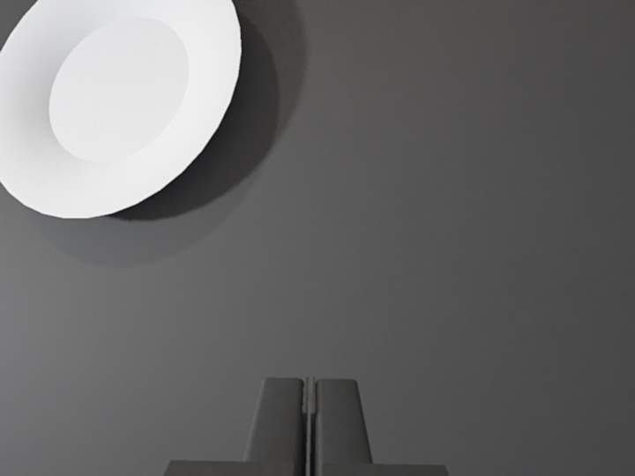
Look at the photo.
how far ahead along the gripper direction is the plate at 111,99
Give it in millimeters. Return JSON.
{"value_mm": 182}
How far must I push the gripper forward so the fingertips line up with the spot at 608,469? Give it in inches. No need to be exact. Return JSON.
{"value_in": 2}
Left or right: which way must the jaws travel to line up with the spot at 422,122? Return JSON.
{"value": "right"}
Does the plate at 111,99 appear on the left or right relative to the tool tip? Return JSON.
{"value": "left"}
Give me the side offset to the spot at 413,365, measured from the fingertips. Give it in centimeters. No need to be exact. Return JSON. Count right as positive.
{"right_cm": 4}
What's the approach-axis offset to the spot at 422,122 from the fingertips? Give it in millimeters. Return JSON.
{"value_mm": 126}
